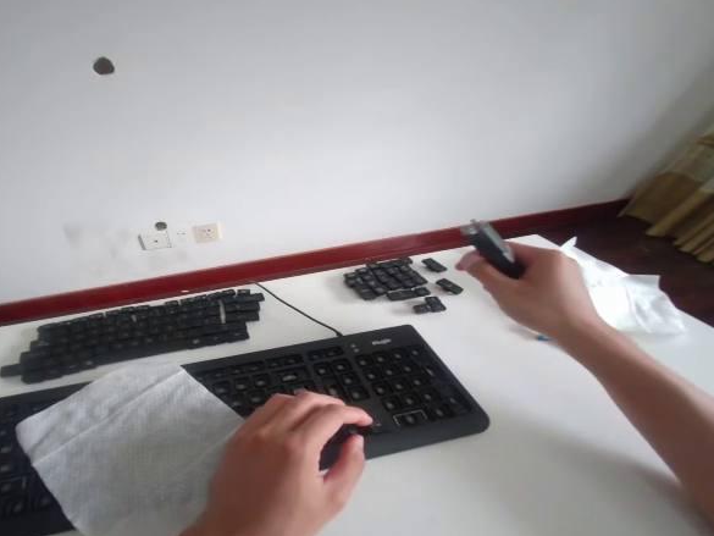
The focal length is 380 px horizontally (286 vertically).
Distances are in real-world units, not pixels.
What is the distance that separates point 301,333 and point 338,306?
2.85 inches

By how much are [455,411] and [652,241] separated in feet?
7.406

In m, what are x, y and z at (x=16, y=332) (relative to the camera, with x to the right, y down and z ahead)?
(-0.381, 0.094, 0.346)

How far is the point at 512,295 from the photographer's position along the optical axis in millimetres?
363

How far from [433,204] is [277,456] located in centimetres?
139.0

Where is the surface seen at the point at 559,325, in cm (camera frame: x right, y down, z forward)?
(15.9, 6.3, 35.0)

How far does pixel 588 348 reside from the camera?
34.3cm

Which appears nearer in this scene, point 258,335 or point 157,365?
point 157,365

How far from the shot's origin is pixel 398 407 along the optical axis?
34.4 centimetres

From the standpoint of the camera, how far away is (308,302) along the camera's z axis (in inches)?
18.07

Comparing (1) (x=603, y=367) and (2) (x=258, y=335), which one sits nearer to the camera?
(1) (x=603, y=367)

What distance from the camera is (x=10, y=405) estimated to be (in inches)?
10.47

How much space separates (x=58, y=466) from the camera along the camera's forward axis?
9.18 inches

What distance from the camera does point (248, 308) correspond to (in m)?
0.433

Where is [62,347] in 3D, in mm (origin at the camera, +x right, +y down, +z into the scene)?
(-311, 110, 337)

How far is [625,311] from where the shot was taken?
1.721 ft

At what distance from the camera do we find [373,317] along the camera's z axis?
453 mm

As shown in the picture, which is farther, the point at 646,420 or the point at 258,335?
the point at 258,335

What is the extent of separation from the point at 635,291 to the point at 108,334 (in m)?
0.640

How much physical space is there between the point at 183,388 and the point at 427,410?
0.222m

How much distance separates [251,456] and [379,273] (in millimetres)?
347
